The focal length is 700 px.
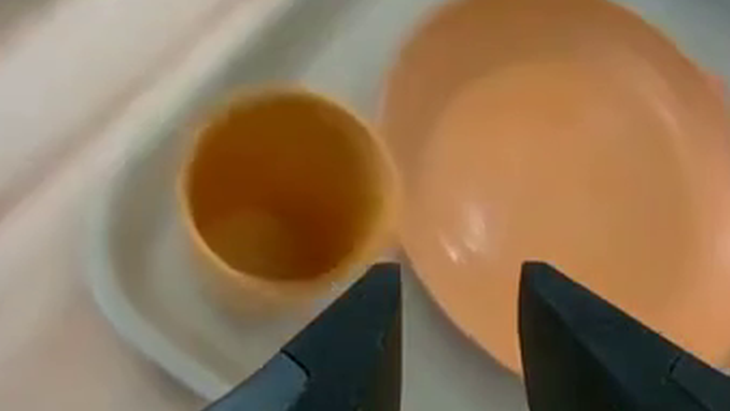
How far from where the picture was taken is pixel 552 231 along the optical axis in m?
0.392

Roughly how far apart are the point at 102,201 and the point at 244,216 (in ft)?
0.210

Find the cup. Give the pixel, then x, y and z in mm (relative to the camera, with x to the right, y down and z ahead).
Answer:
(276, 192), at (-40, -6, 326)

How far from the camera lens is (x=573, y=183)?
40.9 cm

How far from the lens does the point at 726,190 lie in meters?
0.418

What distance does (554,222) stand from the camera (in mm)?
395

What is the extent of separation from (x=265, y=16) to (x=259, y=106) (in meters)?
0.127

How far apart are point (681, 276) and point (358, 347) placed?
38.2 cm

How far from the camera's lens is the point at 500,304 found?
0.355m

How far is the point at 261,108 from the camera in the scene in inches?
10.25

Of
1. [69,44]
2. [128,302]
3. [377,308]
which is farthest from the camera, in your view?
[69,44]

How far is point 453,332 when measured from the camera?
35.8 centimetres

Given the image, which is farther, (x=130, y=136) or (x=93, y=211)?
(x=130, y=136)

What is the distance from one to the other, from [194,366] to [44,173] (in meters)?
0.117

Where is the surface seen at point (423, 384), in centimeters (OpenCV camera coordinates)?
(2.9, 8.7, 34.5)

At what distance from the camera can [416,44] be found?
0.382 m

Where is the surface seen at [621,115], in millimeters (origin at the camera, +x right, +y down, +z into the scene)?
(166, -58, 439)

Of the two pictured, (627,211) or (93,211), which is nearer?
(93,211)
